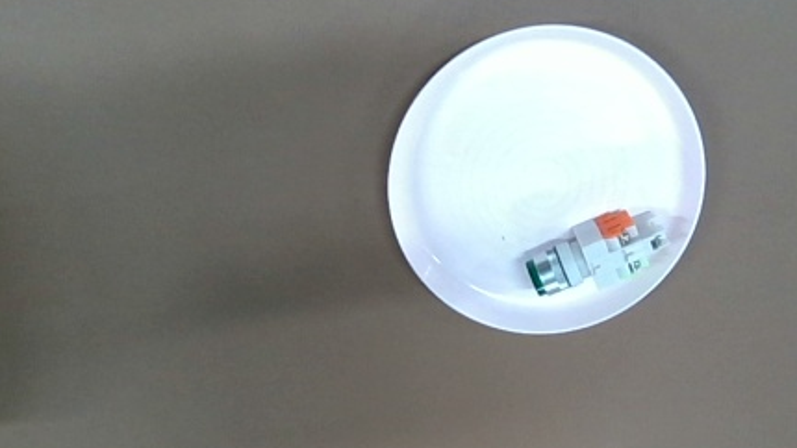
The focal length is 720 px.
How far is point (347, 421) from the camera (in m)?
0.501
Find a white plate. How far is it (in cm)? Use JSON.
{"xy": [549, 126], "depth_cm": 41.6}
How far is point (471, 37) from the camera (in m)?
0.397
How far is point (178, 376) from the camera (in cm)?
48.2
